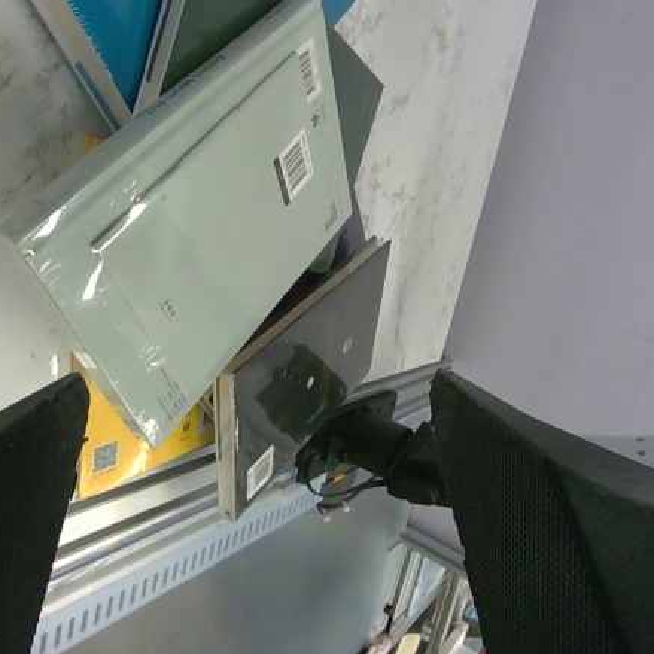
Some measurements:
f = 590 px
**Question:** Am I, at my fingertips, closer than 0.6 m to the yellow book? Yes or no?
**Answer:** Yes

